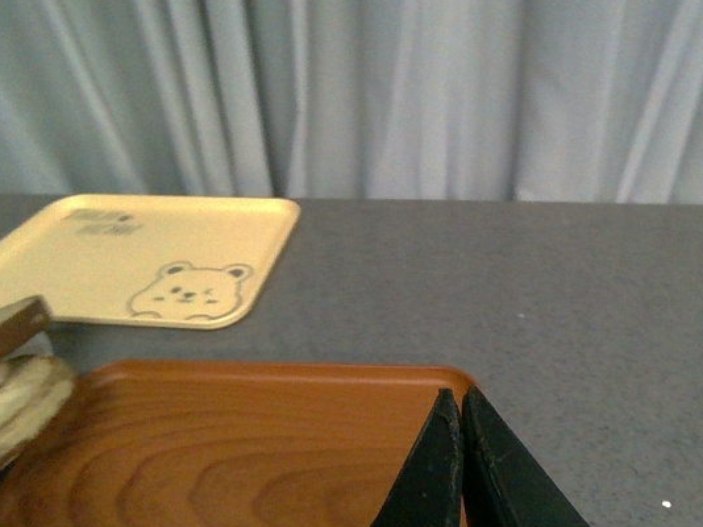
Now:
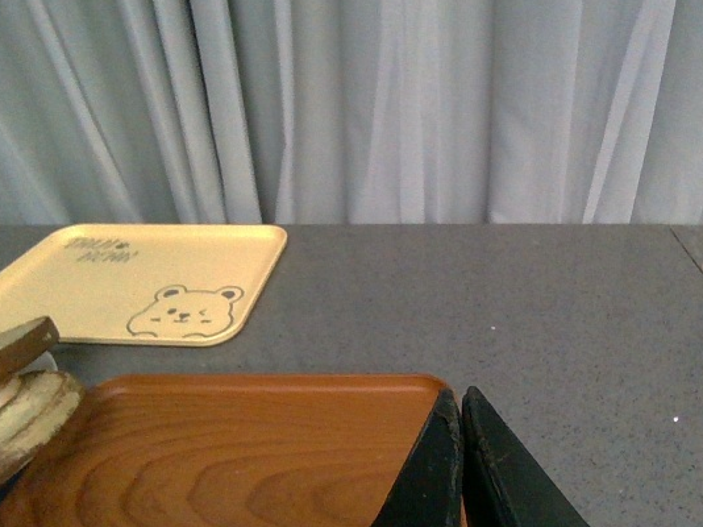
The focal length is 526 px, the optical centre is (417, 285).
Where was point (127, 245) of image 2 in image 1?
[130, 218]
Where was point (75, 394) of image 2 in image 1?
[67, 383]
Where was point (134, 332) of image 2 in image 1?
[136, 312]
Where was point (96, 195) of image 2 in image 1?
[98, 162]
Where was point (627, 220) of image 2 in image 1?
[664, 200]
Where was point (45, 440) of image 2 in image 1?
[32, 435]
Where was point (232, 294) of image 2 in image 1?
[240, 272]
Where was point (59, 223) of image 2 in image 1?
[60, 192]
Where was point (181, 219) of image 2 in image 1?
[187, 188]
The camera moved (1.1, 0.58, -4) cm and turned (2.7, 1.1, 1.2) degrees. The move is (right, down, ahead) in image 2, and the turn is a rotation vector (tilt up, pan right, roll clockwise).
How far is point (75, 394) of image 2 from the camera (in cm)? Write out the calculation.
Same point in image 1: (67, 383)
Lens distortion: small
Corrected for the turn = (67, 383) rotated by (-2.7, -1.1, -1.2) degrees = (51, 418)
Parallax in x = 51 − 75 = -24 px
Pixels from centre = 51 − 417 = -366 px
Depth = (focal length × move right − pixels from centre × move ahead) / parallax = (526 × 1.1 − (-366) × (-4)) / (-24) = (578.6 − 1464) / (-24) = -885.4 / (-24) = 36.9 cm
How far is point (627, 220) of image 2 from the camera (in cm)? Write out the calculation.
Same point in image 1: (664, 200)
Lens distortion: small
Corrected for the turn = (664, 200) rotated by (-2.7, -1.1, -1.2) degrees = (649, 221)
Parallax in x = 649 − 627 = 22 px
Pixels from centre = 649 − 417 = 232 px
Depth = (focal length × move right − pixels from centre × move ahead) / parallax = (526 × 1.1 − 232 × (-4)) / 22 = (578.6 − (-928)) / 22 = 1506.6 / 22 = 68.5 cm
